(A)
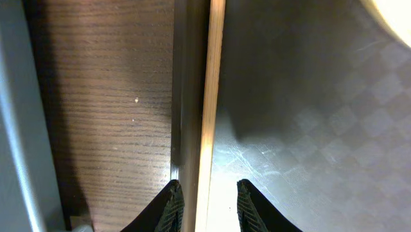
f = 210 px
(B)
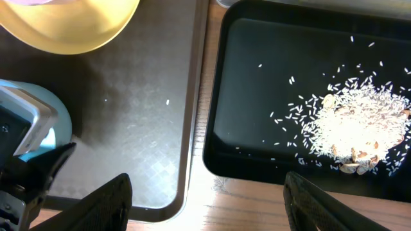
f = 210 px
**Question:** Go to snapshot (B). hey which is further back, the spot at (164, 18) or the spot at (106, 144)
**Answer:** The farther one is the spot at (106, 144).

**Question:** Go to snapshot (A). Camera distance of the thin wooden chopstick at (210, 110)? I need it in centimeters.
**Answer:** Depth: 10.9cm.

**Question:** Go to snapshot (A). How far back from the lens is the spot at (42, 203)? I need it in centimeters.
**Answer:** 11.6cm or so.

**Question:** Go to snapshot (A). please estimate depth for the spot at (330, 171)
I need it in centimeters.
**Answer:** Estimated at 11.9cm.

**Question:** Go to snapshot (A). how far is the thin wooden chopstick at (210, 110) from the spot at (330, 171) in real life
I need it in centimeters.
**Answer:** Estimated: 7.8cm.

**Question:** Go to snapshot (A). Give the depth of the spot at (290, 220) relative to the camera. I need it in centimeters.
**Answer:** Around 13.0cm.

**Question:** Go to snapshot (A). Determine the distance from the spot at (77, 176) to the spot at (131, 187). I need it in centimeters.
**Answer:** 3.6cm

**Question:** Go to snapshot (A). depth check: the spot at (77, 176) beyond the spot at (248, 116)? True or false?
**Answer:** true

